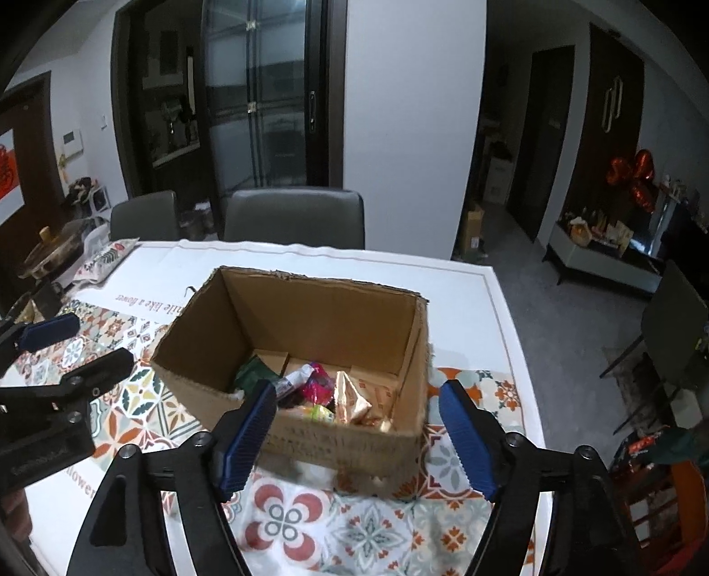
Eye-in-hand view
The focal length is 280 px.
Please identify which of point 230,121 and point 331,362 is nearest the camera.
point 331,362

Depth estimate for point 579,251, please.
~1.6 m

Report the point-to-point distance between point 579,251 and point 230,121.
~2.5 m

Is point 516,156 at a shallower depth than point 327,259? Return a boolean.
false

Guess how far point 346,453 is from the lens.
~0.2 m

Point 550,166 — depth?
~2.0 m

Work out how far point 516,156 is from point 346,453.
~3.6 m

